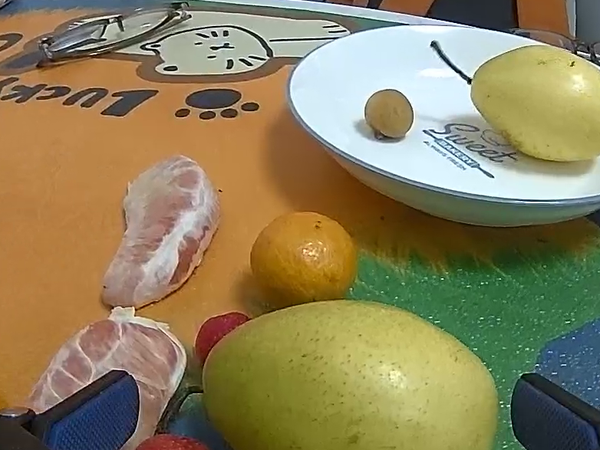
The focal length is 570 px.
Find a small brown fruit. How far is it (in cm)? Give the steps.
Position in the image: (387, 111)
Opposite edges: (374, 93), (405, 134)
Apparent size = sqrt((405 - 374)^2 + (134 - 93)^2) = 51 px
Actual size: about 2.7 cm
Depth = focal length * actual size / apparent size = 570 * 2.7 / 51 = 30.2 cm
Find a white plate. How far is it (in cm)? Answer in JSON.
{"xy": [456, 170], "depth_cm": 28.6}
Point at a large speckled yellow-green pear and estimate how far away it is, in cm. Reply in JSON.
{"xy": [357, 408], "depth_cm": 11.2}
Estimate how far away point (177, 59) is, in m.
0.42
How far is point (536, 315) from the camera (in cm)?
21.7
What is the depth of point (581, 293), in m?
0.23
